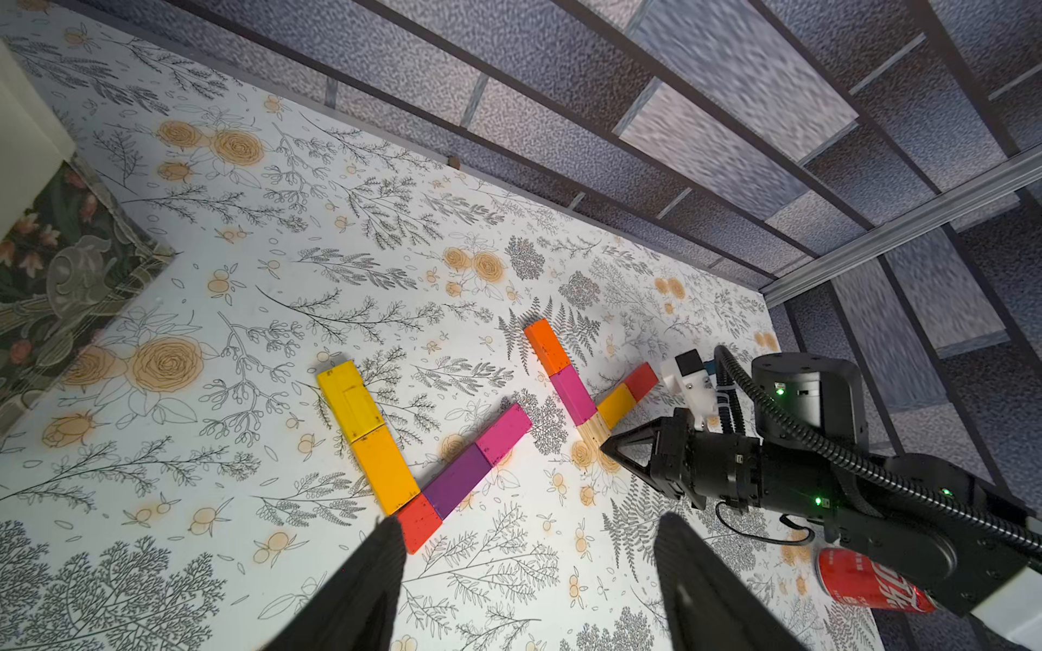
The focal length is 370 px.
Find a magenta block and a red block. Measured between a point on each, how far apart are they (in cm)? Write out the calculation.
Magenta block: pixel (504, 431), depth ≈ 35.8 cm
Red block: pixel (420, 522), depth ≈ 29.0 cm
Difference across the image ≈ 8.0 cm
Depth difference = 35.8 − 29.0 = 6.8 cm
Distance = √(difference across the image² + depth difference²) = √(8.0² + 6.8²) = 10.5 cm
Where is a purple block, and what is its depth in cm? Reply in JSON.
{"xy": [457, 479], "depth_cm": 31.8}
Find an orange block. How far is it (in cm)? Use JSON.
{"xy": [547, 346], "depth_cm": 42.5}
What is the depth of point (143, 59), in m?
0.33
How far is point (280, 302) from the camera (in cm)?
31.4
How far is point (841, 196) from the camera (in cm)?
62.3
